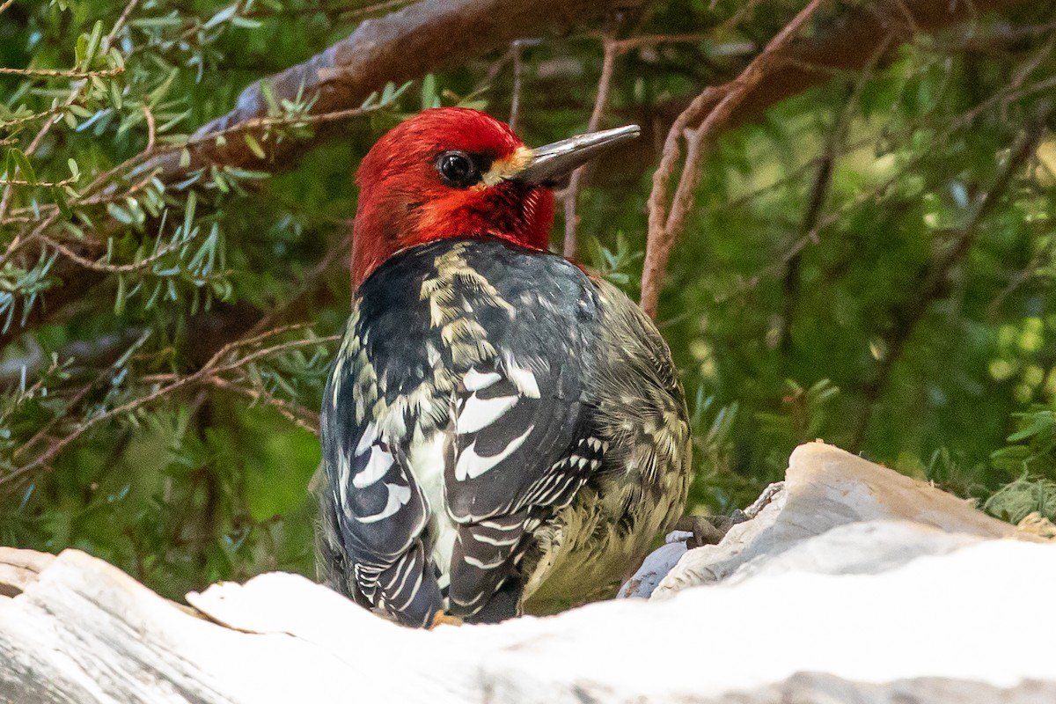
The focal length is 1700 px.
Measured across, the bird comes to 3.7 in.
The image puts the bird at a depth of 17.0 in.
